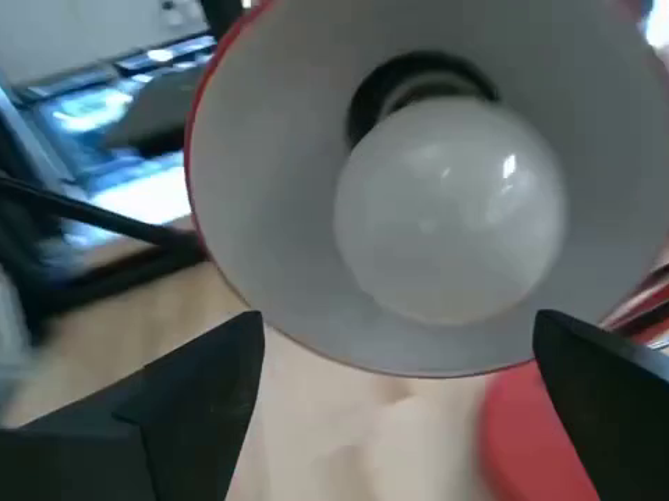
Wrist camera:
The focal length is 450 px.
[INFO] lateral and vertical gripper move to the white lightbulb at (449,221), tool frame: right by 0.4 in, then up by 1.0 in
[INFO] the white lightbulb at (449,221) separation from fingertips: 1.1 in
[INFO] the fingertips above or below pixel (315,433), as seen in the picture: above
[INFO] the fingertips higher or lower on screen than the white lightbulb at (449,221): lower
